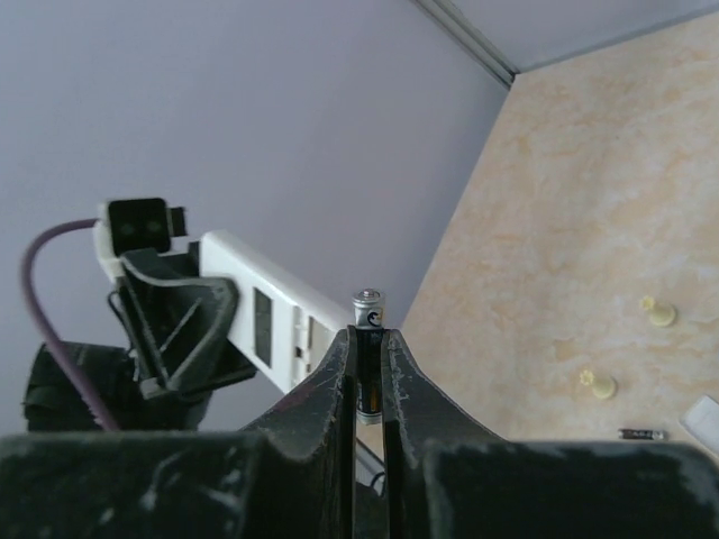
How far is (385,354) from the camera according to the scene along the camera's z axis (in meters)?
0.121

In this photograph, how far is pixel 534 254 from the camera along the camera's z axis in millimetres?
648

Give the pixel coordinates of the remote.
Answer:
[269,320]

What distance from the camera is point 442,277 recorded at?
2.611 ft

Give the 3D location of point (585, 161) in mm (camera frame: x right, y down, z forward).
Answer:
(310, -148, 647)

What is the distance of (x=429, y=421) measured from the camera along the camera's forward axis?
8.0cm

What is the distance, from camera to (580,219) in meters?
0.608

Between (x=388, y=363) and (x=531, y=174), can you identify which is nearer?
(x=388, y=363)

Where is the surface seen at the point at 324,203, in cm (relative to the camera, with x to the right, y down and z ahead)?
(-5.7, -10.7, 80.1)

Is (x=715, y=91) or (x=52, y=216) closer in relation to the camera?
(x=715, y=91)

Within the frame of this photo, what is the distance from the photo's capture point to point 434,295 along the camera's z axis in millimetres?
791

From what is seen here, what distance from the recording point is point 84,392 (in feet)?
1.096

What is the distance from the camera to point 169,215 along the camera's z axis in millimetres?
360

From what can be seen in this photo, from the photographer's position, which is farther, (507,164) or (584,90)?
(507,164)

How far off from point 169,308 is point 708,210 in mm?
510

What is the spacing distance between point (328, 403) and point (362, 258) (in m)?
0.754

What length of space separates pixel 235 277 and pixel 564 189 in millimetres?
548

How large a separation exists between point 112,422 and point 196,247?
0.433 ft
